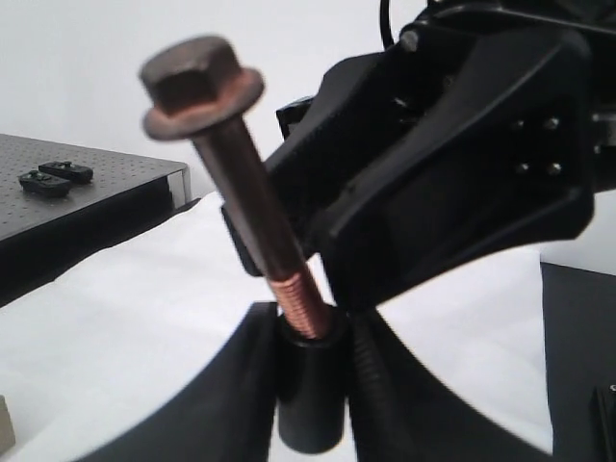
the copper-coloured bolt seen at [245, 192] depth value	0.078 metres
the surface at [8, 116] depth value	1.033 metres
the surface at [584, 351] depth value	0.505 metres
